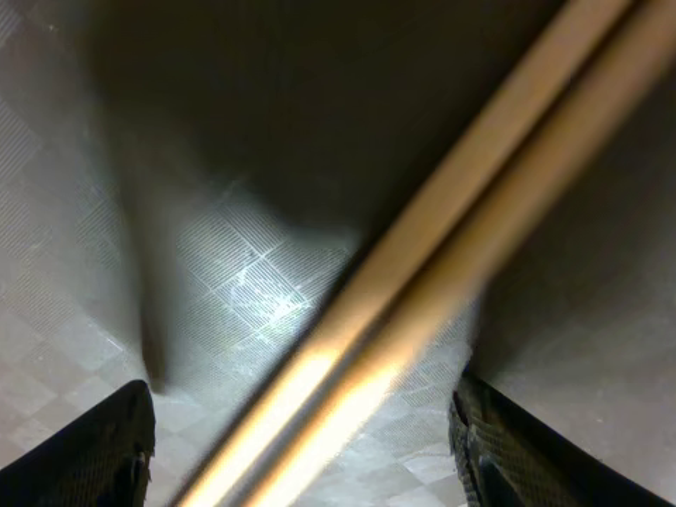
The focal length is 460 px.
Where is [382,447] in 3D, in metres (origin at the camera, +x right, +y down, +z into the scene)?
(0.010, 0.045, 0.108)

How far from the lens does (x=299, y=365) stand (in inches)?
3.72

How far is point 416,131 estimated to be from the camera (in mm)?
70

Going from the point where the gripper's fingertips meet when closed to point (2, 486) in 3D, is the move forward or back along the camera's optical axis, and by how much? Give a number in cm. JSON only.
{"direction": "back", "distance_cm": 4.2}

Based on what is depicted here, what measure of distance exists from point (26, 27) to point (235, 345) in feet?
0.211

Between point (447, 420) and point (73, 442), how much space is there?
75mm

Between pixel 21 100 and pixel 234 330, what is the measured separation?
0.176 feet

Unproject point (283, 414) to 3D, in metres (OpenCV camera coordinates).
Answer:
(-0.012, 0.036, 0.102)

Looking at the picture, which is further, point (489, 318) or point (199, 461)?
point (199, 461)

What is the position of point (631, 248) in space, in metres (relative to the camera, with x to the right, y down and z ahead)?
(0.049, -0.001, 0.081)

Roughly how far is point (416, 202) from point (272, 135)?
25 millimetres

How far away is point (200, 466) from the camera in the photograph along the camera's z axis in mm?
113

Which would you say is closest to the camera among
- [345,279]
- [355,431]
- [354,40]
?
[354,40]

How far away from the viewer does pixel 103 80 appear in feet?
0.212

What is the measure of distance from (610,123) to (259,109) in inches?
2.02

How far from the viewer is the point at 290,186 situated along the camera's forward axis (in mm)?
74

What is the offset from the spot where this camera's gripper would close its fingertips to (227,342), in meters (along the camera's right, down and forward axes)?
(-0.013, -0.016, -0.003)

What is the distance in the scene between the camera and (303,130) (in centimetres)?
6.9

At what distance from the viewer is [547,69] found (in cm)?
6.6

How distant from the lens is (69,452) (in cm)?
6.1

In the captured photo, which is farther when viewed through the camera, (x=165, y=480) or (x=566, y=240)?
(x=165, y=480)

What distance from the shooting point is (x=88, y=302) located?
0.086m

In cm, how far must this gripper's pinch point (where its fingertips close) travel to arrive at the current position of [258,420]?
1.3

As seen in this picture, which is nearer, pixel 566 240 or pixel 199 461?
pixel 566 240

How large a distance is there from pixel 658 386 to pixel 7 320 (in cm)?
13.3

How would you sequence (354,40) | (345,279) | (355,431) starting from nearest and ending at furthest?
(354,40)
(345,279)
(355,431)

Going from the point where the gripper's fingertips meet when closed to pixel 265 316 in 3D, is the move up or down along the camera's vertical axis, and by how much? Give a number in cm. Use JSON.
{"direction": "up", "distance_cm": 2.2}
